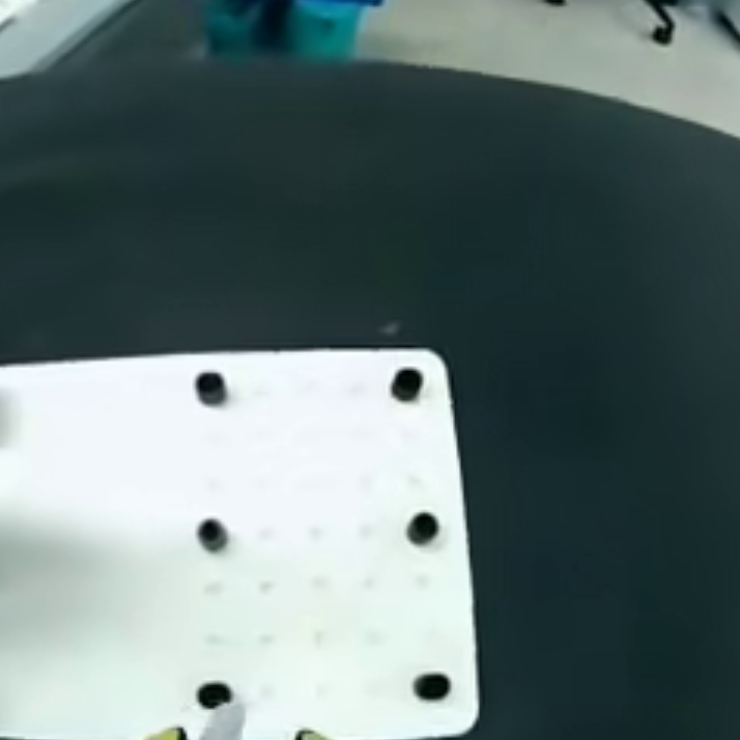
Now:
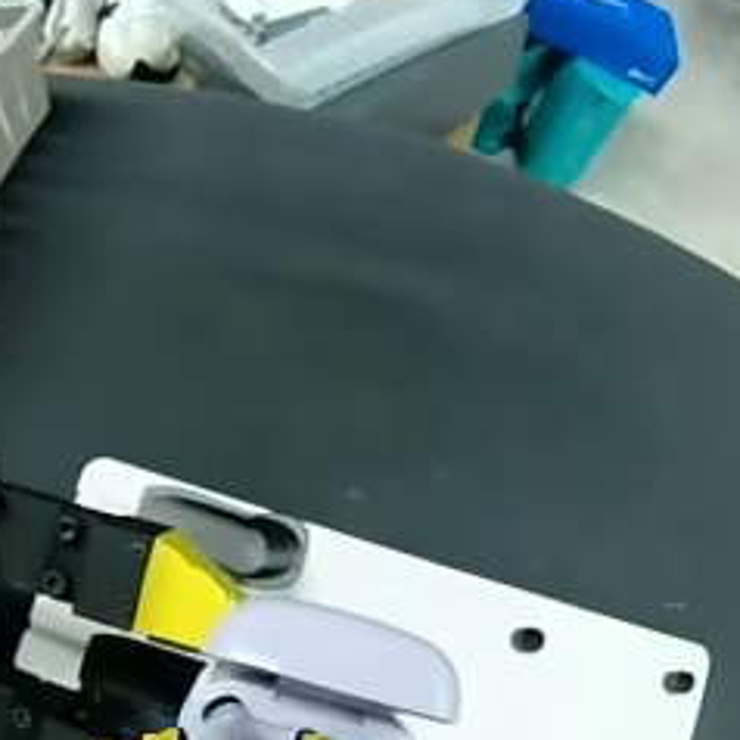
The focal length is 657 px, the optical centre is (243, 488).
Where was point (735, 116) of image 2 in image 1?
[485, 8]
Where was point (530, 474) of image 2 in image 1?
[186, 264]
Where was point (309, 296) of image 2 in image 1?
out of view
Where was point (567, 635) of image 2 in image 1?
[254, 374]
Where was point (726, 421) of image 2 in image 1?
[391, 165]
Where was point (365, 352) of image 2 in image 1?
[22, 230]
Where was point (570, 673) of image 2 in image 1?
[273, 408]
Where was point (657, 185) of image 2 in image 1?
hidden
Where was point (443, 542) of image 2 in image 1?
[115, 343]
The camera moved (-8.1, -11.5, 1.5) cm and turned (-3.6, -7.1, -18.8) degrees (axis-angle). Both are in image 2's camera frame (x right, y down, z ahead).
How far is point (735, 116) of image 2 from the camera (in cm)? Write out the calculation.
In image 1: (485, 8)
Lens distortion: too large to triangulate
Depth by eye ≈ 124.5 cm
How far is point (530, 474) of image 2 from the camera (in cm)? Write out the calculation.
In image 1: (186, 264)
Lens distortion: too large to triangulate
Depth by eye ≈ 27.6 cm
